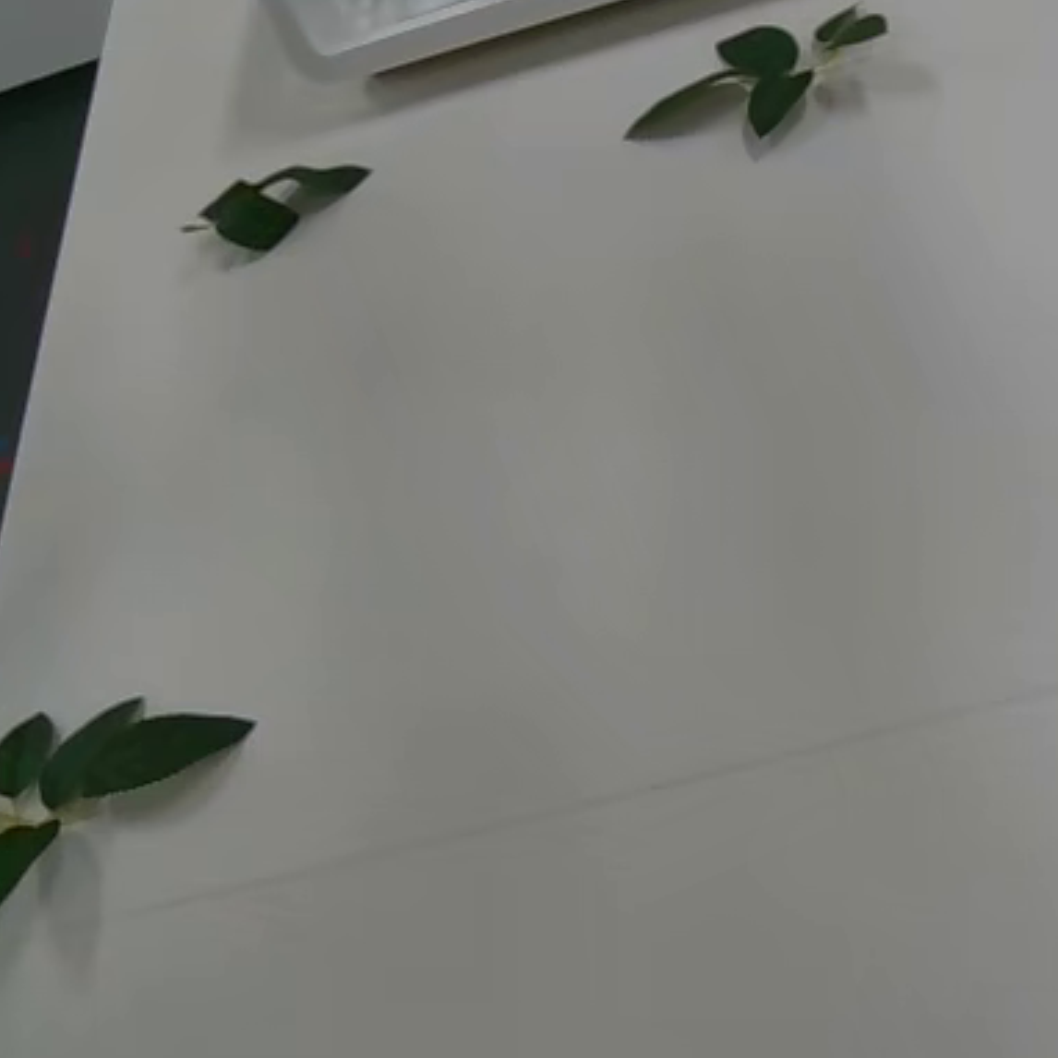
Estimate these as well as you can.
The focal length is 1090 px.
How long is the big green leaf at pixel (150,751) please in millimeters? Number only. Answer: 73
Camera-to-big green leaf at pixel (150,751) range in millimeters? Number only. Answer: 476
